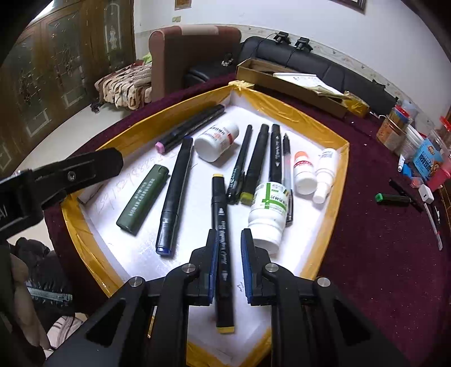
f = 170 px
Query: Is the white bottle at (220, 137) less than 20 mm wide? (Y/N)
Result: N
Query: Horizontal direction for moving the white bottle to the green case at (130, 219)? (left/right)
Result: left
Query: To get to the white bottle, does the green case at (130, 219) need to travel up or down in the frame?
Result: up
